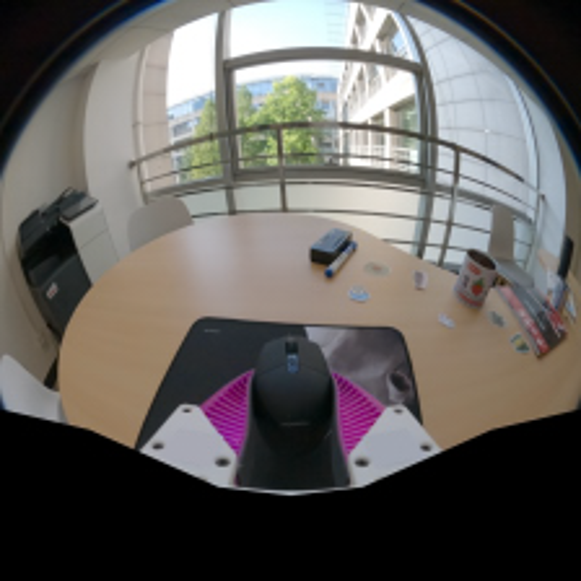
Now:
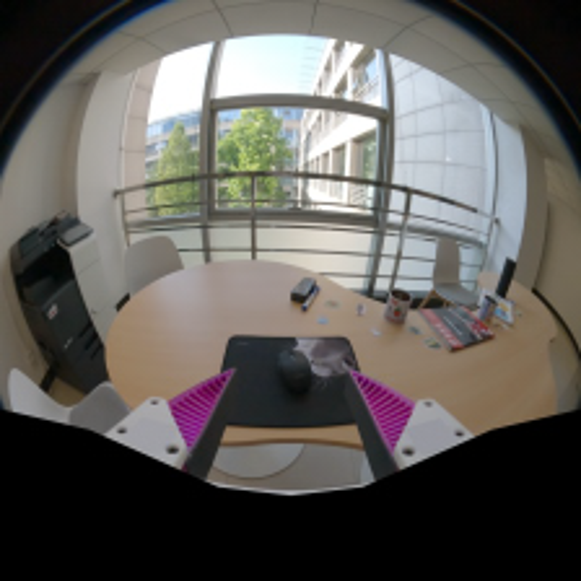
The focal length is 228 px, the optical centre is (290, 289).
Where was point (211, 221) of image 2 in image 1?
[236, 182]
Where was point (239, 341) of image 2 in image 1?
[209, 326]
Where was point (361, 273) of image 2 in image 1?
[409, 239]
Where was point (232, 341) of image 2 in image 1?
[197, 325]
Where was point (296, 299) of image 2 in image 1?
[319, 259]
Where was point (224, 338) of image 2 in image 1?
[190, 321]
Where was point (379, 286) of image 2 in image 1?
[429, 257]
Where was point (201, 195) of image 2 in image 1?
[222, 155]
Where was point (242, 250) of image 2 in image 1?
[272, 211]
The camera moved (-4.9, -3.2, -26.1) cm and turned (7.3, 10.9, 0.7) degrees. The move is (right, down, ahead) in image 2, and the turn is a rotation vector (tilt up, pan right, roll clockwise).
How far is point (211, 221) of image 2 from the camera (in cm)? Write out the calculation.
Match in image 1: (236, 182)
Lens distortion: too large to triangulate
Depth ~ 181.9 cm
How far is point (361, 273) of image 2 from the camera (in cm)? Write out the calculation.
Match in image 1: (409, 239)
Lens distortion: too large to triangulate
Depth ~ 208.0 cm
